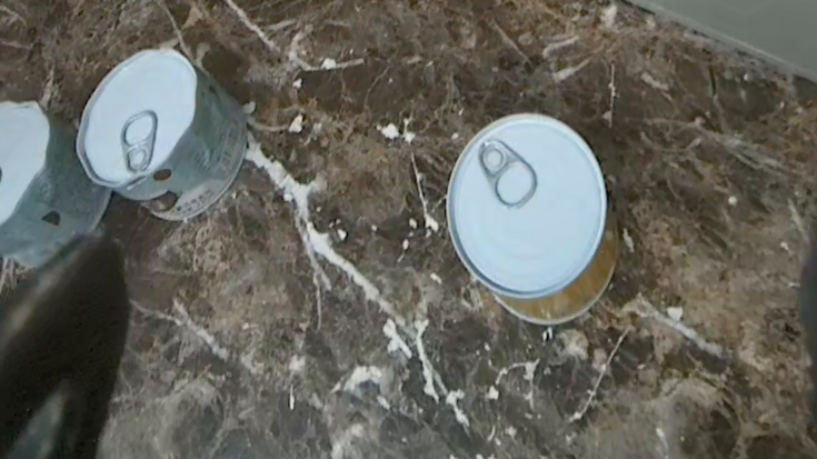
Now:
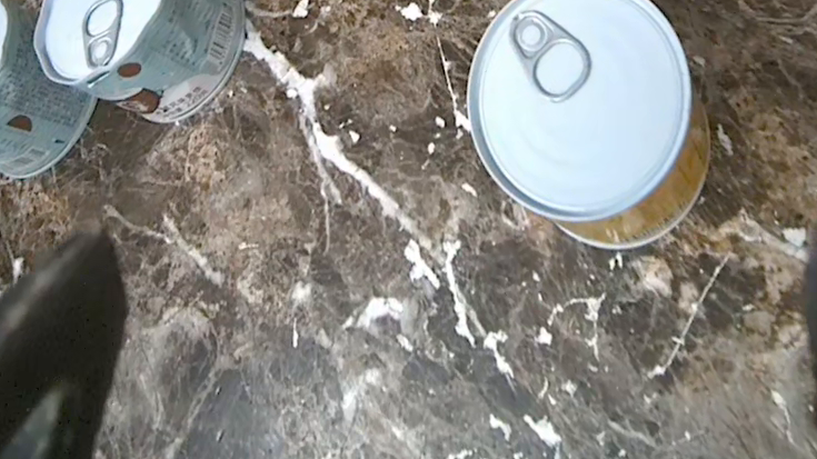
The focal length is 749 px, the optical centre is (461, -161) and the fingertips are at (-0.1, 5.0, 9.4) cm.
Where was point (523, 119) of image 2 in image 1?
[487, 222]
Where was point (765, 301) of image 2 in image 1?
[653, 361]
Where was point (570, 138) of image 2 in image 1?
[521, 237]
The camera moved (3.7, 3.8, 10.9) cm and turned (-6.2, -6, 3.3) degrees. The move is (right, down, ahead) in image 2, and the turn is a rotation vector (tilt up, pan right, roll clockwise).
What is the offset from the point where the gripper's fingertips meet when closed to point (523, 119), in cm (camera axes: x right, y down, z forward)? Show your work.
Match in image 1: (487, 222)
Lens distortion: small
With the camera's turn undone = (487, 222) rotated by (6.2, 6, -3.3) degrees = (582, 124)
Parallax in x = 582 - 523 = 59 px
Pixels from centre = 582 - 461 = 121 px
Depth = (focal length * move right - pixels from centre * move ahead) / parallax = (749 * 3.7 - 121 * 10.9) / 59 = (2771.3 - 1318.9) / 59 = 1452.4 / 59 = 24.6 cm
Right of the camera ≈ 2.0 cm
Down from the camera ≈ 8.6 cm
Offset = (right, down, depth) - fingertips = (2.0, 8.6, 24.6) - (-0.1, 5.0, 9.4) = (2.1, 3.6, 15.2) cm
Would closing now pinch that exact spot? no
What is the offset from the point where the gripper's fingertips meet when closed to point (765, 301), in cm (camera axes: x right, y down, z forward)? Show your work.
Match in image 1: (653, 361)
Lens distortion: small, but non-square pixels can throw off triangulation
Depth ≈ 24.9 cm
Right of the camera ≈ 10.1 cm
Down from the camera ≈ 14.4 cm
Offset = (right, down, depth) - fingertips = (10.1, 14.4, 24.9) - (-0.1, 5.0, 9.4) = (10.2, 9.4, 15.5) cm
Would closing now pinch that exact spot? no
